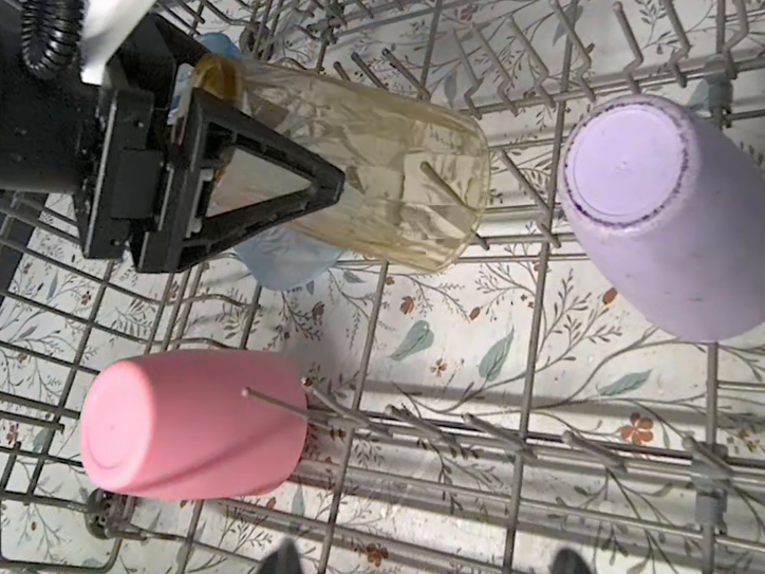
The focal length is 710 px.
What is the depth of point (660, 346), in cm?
36.5
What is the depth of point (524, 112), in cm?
48.2
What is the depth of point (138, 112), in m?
0.25
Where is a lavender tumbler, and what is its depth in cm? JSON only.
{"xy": [674, 211], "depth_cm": 23.5}
